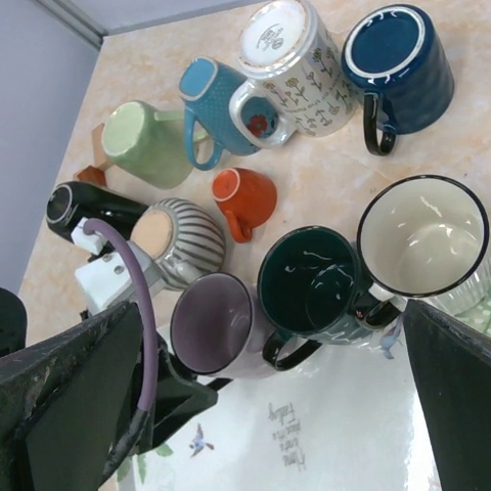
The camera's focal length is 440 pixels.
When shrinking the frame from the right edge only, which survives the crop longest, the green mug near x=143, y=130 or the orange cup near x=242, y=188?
the green mug
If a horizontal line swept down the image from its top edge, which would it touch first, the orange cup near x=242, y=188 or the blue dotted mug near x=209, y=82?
the blue dotted mug
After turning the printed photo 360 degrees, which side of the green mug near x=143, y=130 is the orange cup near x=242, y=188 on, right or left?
right
